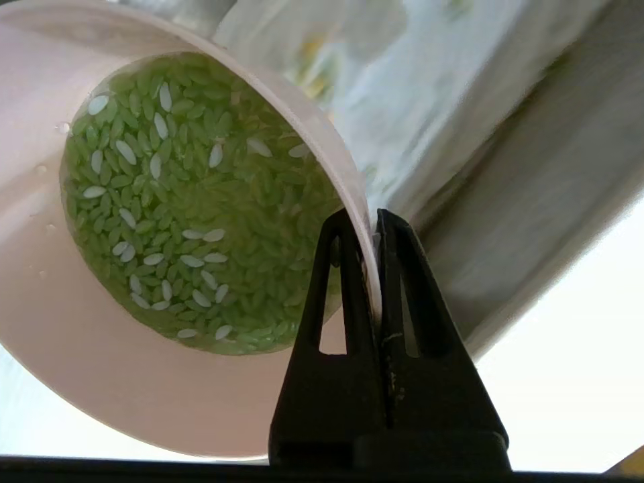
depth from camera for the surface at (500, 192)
About 0.380 m.
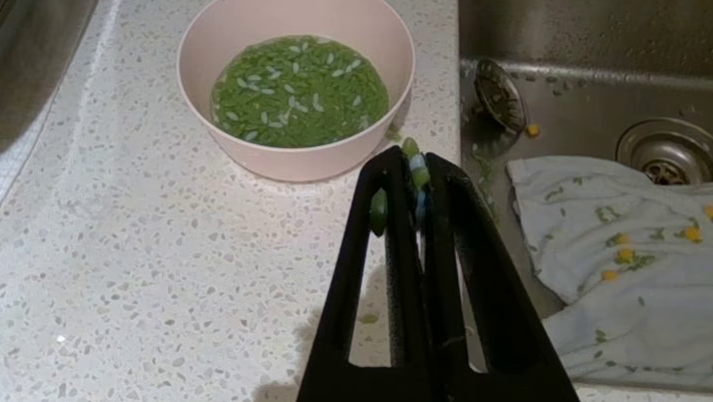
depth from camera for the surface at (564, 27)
About 0.625 m.
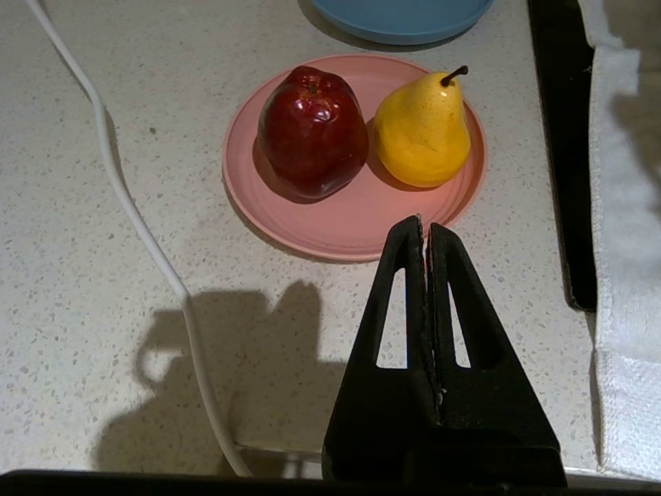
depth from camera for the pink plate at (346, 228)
About 0.325 m.
